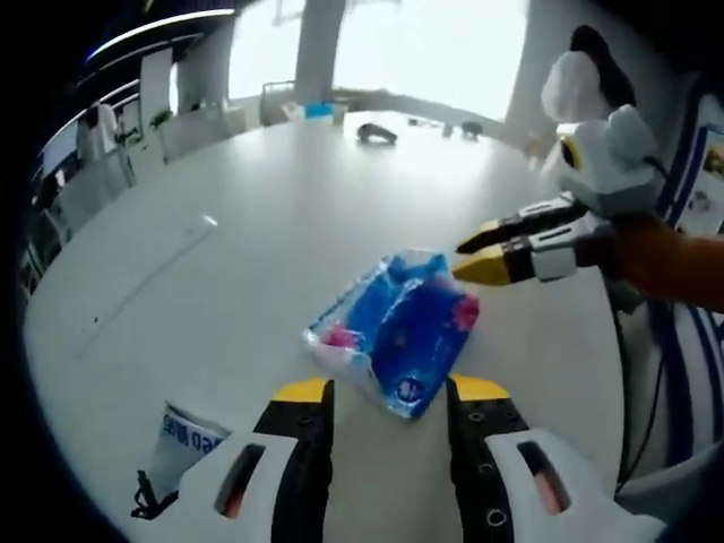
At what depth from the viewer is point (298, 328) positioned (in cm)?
18.9

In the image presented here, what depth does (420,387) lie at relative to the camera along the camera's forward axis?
16.0 cm

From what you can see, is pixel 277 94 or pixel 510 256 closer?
pixel 510 256

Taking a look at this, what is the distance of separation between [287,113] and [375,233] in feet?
4.497

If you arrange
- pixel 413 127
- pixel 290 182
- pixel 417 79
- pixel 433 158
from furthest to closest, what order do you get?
1. pixel 417 79
2. pixel 413 127
3. pixel 433 158
4. pixel 290 182

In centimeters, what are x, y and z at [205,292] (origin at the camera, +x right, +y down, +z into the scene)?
(-18.2, 1.4, 19.5)

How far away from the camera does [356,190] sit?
1.243 ft

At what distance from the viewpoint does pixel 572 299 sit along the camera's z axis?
0.261 metres

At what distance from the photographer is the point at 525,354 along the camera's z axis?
0.195 meters

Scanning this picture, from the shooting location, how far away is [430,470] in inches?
4.77

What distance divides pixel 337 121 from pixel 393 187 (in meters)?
0.692

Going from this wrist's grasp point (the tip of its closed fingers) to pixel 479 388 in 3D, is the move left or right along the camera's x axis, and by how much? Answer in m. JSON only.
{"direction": "right", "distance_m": 0.044}

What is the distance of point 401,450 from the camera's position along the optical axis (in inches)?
5.15

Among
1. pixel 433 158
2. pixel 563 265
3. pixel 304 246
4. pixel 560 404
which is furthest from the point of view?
pixel 433 158

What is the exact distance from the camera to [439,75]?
1.485m

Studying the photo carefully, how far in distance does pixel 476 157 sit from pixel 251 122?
10.827ft

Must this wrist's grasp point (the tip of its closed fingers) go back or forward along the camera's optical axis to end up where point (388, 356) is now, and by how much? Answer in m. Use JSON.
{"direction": "forward", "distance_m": 0.038}

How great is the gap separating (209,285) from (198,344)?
70 mm

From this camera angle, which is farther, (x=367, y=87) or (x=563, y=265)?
(x=367, y=87)

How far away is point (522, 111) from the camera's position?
4.486 ft

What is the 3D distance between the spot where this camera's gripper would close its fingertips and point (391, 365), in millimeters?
42

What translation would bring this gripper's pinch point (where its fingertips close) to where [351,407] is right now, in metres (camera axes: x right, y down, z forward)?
(-0.020, 0.040, 0.025)

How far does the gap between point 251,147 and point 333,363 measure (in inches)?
26.79

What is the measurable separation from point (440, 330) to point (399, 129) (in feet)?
3.091

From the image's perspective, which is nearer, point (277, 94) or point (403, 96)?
point (277, 94)

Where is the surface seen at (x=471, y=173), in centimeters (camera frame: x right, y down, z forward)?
(22.4, -27.0, 55.0)

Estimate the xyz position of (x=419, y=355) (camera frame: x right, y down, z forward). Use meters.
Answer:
(0.027, 0.060, 0.178)
